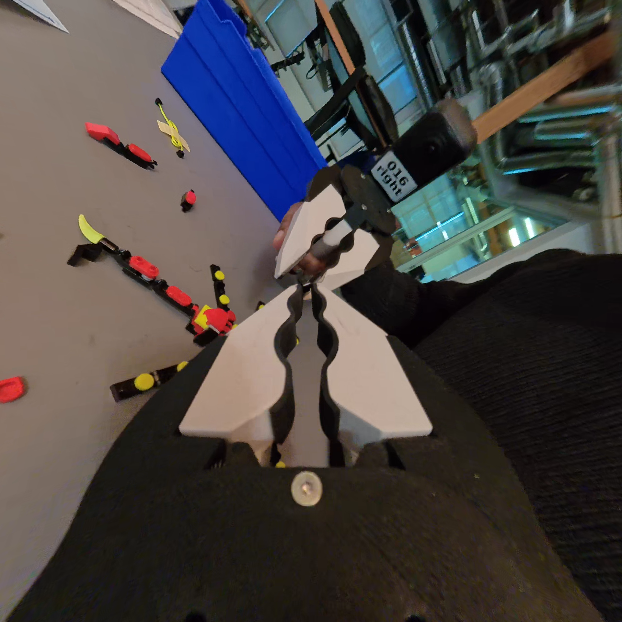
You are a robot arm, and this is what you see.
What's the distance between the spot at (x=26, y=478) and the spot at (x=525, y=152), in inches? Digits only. 178.0
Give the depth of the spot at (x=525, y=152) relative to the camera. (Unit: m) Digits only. 3.145
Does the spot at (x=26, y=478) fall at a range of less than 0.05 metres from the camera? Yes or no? No
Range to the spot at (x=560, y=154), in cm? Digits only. 258.0
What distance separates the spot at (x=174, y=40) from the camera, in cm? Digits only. 41.0
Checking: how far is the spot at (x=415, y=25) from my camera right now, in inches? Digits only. 164.1
